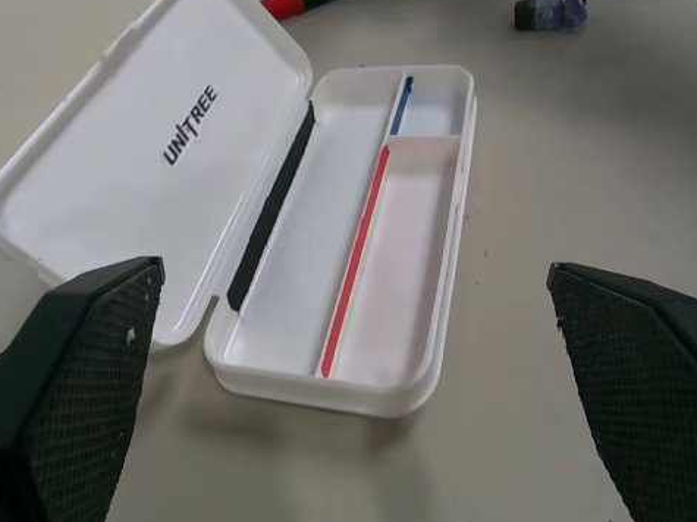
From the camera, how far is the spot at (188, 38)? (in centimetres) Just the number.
27.5
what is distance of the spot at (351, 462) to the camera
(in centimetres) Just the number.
19.8
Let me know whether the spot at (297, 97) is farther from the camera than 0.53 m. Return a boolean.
false
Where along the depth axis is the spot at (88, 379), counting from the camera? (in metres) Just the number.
0.070
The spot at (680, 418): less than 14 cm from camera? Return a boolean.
true
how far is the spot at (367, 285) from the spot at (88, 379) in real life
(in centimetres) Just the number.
17.8
